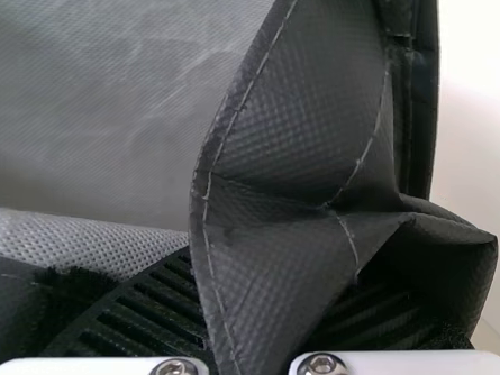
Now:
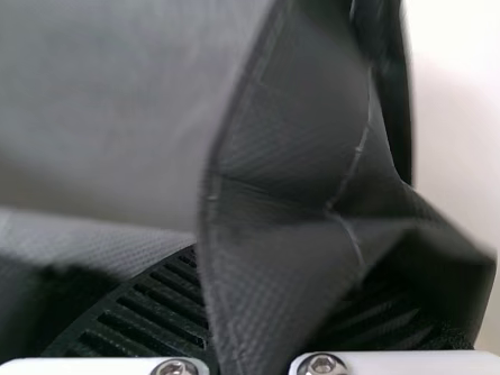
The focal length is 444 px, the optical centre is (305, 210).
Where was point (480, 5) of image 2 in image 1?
out of view
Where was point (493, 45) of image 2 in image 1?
[495, 38]
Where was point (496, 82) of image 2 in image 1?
[497, 77]
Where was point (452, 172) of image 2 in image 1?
[453, 171]
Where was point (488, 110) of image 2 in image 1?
[489, 106]
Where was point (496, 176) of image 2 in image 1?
[498, 175]
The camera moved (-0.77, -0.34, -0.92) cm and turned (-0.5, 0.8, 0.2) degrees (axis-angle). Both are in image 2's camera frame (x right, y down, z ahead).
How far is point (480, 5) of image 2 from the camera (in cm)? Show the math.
Match in image 1: out of view, so can't triangulate
Estimated depth ≈ 27.7 cm
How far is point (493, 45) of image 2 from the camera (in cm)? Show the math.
Match in image 1: (495, 38)
Lens distortion: small
Corrected for the turn = (495, 38) rotated by (0.5, -0.8, -0.2) degrees = (488, 34)
Disparity in y = 34 - 45 = -11 px
Pixels from centre = 34 - 210 = -176 px
Depth = (focal length × move down - pixels from centre × move ahead) / disparity = (444 × (-0.34) - (-176) × (-0.92)) / (-11) = (-150.96 - 161.92) / (-11) = -312.88 / (-11) = 28.4 cm
